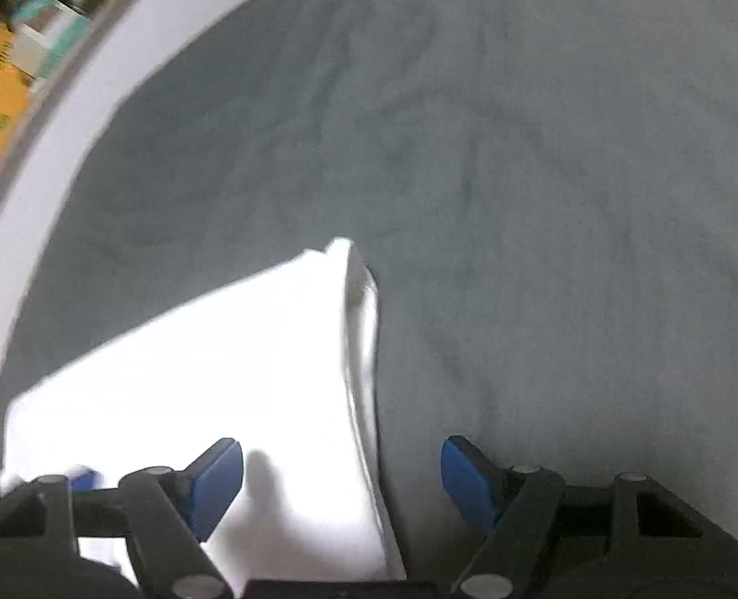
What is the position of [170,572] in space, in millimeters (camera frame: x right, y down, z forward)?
(-27, 38, 57)

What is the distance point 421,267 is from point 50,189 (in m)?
0.790

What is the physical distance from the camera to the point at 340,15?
12.62 inches

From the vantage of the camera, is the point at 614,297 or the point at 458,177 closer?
the point at 614,297

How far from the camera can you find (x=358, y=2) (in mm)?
314

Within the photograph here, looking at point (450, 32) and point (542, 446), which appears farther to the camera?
point (450, 32)

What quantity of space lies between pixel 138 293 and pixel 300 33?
0.238 metres

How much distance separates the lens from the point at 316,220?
0.226m

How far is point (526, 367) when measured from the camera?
0.443 feet

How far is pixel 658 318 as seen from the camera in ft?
0.380

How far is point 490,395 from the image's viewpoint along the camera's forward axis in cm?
13.9

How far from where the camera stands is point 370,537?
0.412 feet

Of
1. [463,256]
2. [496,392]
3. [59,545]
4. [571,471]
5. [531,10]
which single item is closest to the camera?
[59,545]

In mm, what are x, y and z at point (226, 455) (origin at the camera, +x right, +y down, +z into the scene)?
(-35, 39, 116)

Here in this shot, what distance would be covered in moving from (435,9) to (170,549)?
283 mm

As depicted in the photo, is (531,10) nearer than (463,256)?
No

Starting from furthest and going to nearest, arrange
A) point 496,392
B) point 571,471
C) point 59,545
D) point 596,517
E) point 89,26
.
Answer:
1. point 89,26
2. point 496,392
3. point 571,471
4. point 596,517
5. point 59,545

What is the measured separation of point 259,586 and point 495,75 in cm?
20.5

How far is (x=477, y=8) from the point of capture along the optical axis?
22.4 centimetres

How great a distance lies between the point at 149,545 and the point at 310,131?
244 millimetres

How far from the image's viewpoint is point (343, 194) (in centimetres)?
22.2

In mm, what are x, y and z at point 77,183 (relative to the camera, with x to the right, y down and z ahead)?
(-472, -199, 692)

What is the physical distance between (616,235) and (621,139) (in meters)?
0.038
